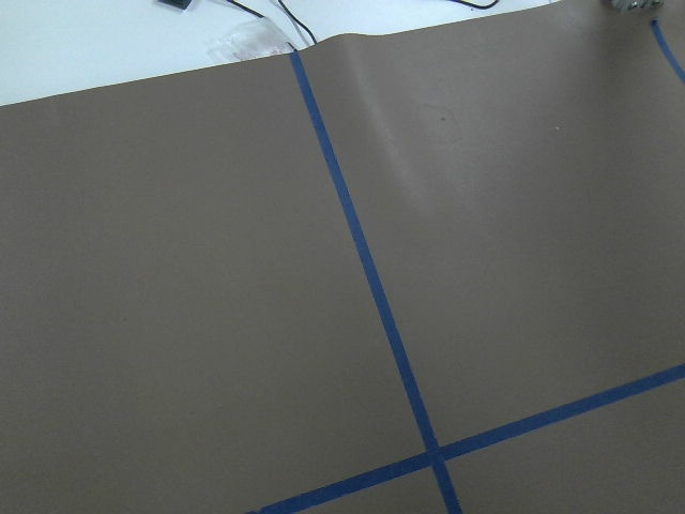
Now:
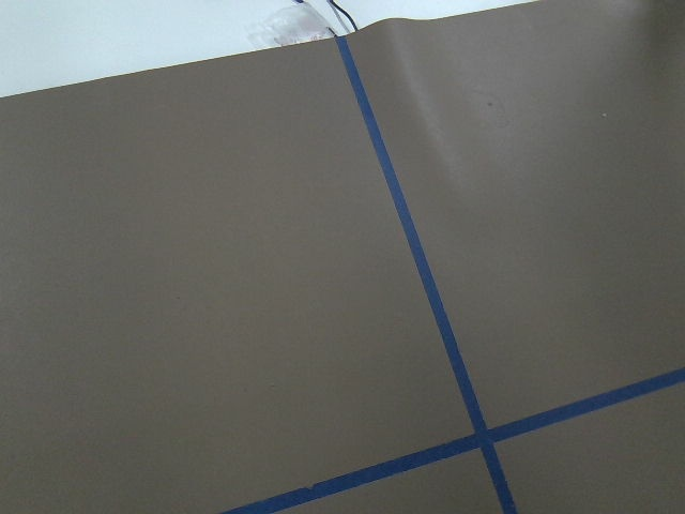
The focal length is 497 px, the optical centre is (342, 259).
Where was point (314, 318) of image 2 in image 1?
[263, 337]
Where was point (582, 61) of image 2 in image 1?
[535, 74]
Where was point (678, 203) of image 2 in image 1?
[629, 214]
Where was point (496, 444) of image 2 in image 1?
[447, 462]
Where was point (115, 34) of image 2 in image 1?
[72, 51]
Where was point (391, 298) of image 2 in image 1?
[342, 314]
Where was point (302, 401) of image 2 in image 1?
[250, 422]
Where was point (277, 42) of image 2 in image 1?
[237, 57]
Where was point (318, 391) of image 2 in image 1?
[266, 412]
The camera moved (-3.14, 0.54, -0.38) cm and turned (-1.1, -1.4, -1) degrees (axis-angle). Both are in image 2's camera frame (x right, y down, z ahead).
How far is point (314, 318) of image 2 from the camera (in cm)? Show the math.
Match in image 1: (263, 337)
Lens distortion: small
With the camera's turn undone = (263, 337) rotated by (1.1, 1.4, 1) degrees = (274, 326)
Parallax in x = 274 - 314 = -40 px
Pixels from centre = 274 - 342 = -68 px
Depth = (focal length × move right - pixels from centre × move ahead) / parallax = (497 × (-3.14) - (-68) × (-0.38)) / (-40) = (-1560.58 - 25.84) / (-40) = -1586.42 / (-40) = 39.7 cm
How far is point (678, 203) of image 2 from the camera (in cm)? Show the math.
Match in image 1: (629, 214)
Lens distortion: small
With the camera's turn undone = (629, 214) rotated by (1.1, 1.4, 1) degrees = (647, 209)
Parallax in x = 647 - 678 = -31 px
Pixels from centre = 647 - 342 = 305 px
Depth = (focal length × move right - pixels from centre × move ahead) / parallax = (497 × (-3.14) - 305 × (-0.38)) / (-31) = (-1560.58 - (-115.9)) / (-31) = -1444.68 / (-31) = 46.6 cm
